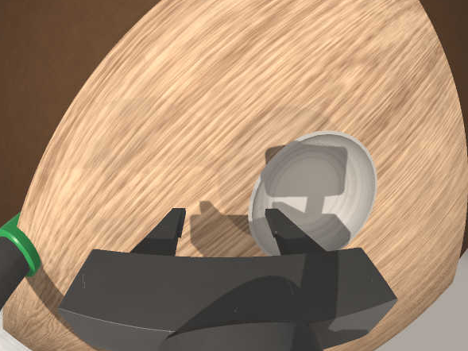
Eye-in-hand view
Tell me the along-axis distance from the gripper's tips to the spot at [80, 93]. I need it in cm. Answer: ~4.7 centimetres.
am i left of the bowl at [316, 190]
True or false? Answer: True.
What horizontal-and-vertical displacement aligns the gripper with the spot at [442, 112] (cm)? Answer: Right by 30.4 centimetres, up by 10.5 centimetres.
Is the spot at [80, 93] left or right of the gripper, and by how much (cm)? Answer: Left by 12.8 centimetres.
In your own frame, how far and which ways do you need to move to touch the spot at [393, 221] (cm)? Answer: Right by 23.7 centimetres, down by 5.5 centimetres, forward by 4.7 centimetres.
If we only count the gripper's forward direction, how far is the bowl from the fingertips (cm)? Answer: ~4.2 centimetres.
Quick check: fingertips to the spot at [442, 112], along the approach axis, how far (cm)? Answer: ~5.5 centimetres.
